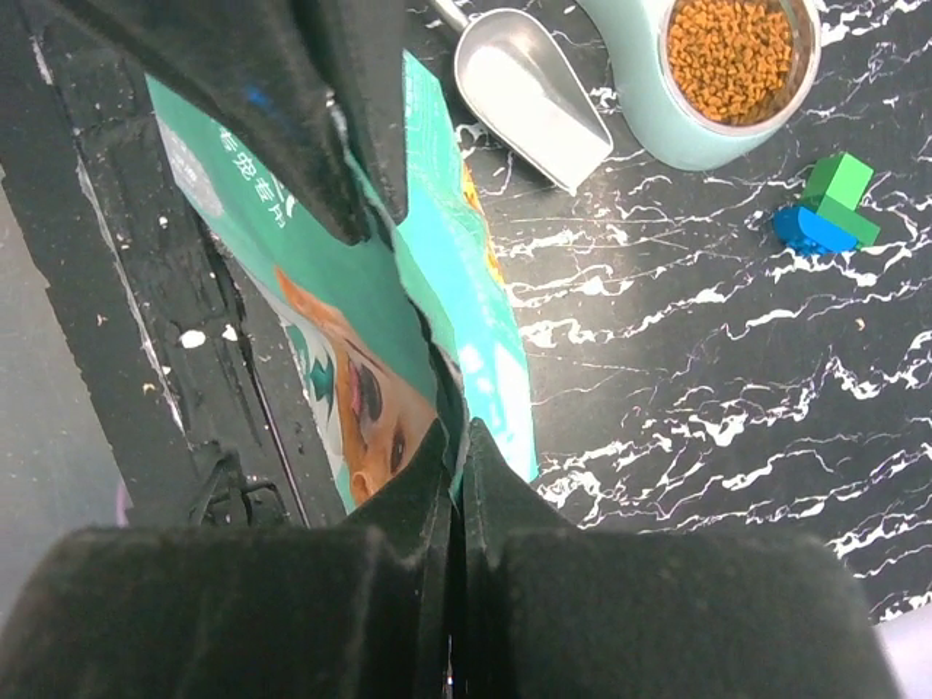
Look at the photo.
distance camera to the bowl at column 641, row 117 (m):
0.46
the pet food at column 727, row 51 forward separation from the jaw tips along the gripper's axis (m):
0.39
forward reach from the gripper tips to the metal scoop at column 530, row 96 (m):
0.36
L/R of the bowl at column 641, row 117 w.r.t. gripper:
right
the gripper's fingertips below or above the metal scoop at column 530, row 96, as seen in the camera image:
below
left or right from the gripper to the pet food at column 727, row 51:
right
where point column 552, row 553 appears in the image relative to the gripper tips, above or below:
below
